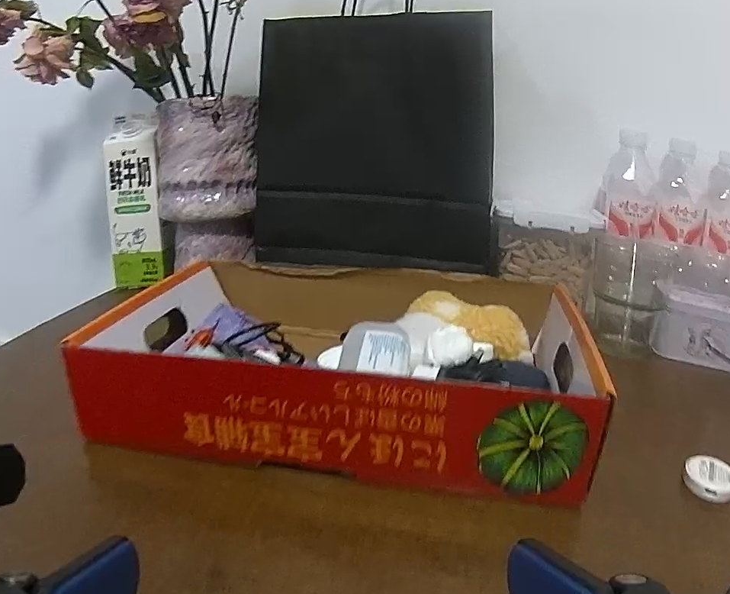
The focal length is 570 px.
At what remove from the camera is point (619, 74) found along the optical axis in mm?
591

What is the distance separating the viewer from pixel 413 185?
58.3 cm

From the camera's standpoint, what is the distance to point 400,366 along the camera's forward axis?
0.318 m

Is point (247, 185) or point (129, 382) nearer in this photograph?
point (129, 382)

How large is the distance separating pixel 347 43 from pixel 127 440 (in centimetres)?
45.3

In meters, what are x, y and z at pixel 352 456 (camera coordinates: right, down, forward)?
(-0.006, 0.088, 0.307)

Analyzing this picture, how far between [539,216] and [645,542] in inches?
14.05

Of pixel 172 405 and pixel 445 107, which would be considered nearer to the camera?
pixel 172 405

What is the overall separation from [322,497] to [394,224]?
0.356 meters

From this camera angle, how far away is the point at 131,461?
1.071 feet

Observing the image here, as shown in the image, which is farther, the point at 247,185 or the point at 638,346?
the point at 247,185

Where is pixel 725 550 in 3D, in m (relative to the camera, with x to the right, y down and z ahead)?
(0.209, 0.131, 0.251)

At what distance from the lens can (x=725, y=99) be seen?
1.830 ft

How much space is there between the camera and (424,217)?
0.588m

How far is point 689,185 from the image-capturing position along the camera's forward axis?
0.582 metres

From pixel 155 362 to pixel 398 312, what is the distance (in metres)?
0.256

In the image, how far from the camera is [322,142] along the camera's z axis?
59.8 cm
